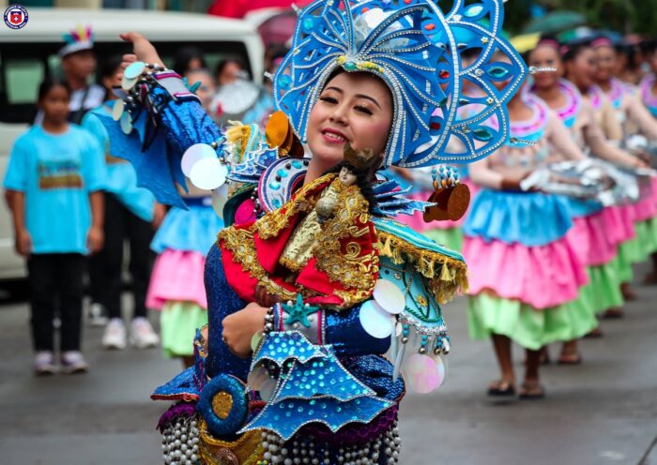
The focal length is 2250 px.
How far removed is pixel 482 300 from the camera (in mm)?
12529

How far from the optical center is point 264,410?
5.35m

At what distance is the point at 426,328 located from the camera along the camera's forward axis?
5.46 meters

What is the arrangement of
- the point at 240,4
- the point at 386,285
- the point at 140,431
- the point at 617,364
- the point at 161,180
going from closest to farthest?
the point at 386,285
the point at 161,180
the point at 140,431
the point at 617,364
the point at 240,4

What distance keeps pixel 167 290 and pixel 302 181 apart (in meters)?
6.35

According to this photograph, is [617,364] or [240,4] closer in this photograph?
[617,364]

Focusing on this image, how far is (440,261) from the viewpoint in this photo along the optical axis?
217 inches

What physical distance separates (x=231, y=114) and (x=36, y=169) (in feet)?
5.20

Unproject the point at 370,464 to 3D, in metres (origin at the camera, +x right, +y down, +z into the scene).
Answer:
(0.10, 0.57, 5.55)

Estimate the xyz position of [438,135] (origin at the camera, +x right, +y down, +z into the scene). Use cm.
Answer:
(28, -25, 573)

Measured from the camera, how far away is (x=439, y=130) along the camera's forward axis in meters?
5.72

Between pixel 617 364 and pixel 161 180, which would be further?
pixel 617 364

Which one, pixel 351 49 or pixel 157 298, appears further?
pixel 157 298

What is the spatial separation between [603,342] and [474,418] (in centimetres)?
437

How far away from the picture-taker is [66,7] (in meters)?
26.3

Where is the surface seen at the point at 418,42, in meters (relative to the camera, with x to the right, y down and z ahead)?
(0.22, -0.47, 5.59)

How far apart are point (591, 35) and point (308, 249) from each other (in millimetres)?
15318

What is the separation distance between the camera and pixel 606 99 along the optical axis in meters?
16.9

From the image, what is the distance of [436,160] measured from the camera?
5810 mm

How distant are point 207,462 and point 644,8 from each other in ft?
105

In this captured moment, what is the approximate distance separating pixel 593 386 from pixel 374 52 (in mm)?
7923

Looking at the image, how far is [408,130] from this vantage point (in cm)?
569

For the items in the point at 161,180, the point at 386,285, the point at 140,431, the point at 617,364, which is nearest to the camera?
the point at 386,285
